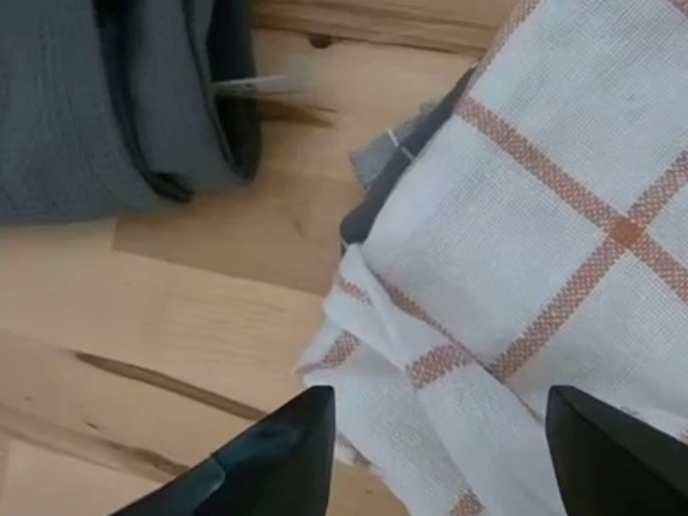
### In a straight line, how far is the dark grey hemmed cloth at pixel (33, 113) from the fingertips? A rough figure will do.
7 inches

